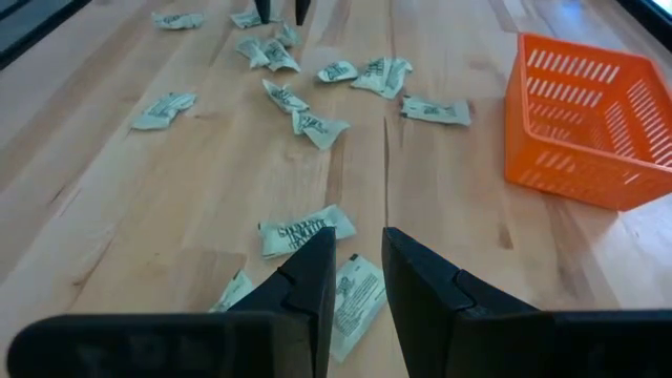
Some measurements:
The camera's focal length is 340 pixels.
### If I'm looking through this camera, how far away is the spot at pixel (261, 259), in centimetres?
21.4 centimetres

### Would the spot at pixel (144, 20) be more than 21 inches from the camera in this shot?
no

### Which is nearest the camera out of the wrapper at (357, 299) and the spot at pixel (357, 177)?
the wrapper at (357, 299)

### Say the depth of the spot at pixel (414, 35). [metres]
0.409 metres

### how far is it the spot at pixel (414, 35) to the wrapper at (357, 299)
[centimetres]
33.6 centimetres

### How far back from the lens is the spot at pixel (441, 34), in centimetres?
41.6 centimetres

